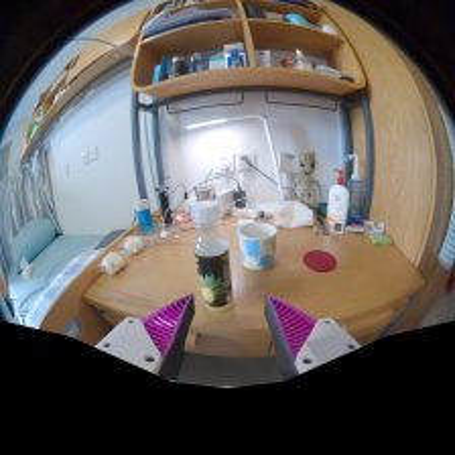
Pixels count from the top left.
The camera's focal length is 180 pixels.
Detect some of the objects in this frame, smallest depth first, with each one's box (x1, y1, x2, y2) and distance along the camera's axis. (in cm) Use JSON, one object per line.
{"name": "plastic bottle", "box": [191, 201, 232, 311], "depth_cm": 23.1}
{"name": "blue and white mug", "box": [238, 223, 276, 270], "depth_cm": 35.2}
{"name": "red round coaster", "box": [303, 250, 337, 272], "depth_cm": 40.3}
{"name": "plastic bottle", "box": [327, 169, 349, 234], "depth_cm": 50.1}
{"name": "plastic bottle", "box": [134, 199, 154, 234], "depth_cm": 55.5}
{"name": "plastic bottle", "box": [345, 154, 364, 217], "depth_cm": 56.3}
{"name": "white tissue pack", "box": [274, 201, 313, 228], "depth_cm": 57.0}
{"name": "wooden figurine", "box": [292, 150, 321, 209], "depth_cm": 58.3}
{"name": "white power strip", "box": [232, 207, 260, 219], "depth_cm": 69.4}

